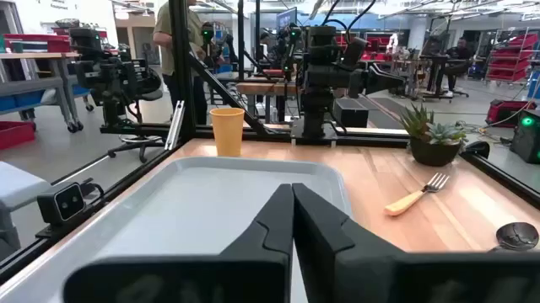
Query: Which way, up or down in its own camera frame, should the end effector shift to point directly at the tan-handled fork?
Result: down
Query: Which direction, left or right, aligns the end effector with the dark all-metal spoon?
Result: right
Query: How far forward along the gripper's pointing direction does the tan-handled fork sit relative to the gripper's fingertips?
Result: 30 centimetres
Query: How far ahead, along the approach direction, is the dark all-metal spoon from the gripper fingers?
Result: 22 centimetres
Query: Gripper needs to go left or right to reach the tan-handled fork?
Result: right
